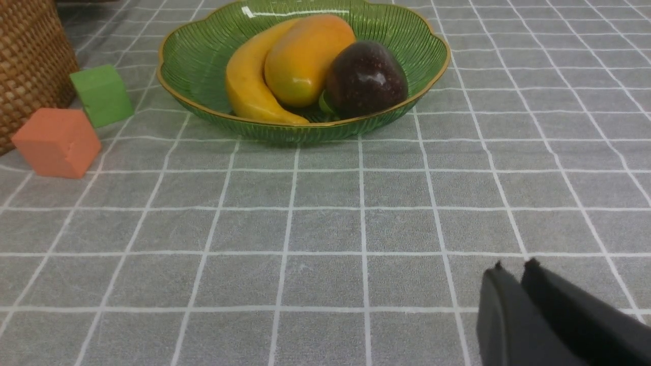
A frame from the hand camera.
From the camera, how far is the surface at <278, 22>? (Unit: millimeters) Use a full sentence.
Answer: The surface at <278, 22> is at a depth of 479 millimeters.
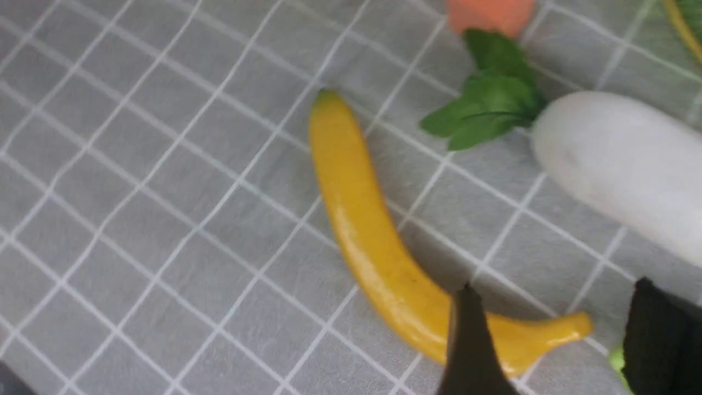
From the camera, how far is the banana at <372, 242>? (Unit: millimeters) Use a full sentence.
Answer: The banana at <372, 242> is at a depth of 257 millimeters.
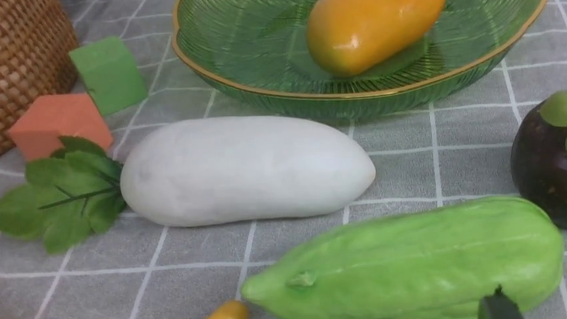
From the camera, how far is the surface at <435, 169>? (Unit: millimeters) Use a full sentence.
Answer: The surface at <435, 169> is at a depth of 320 millimeters.
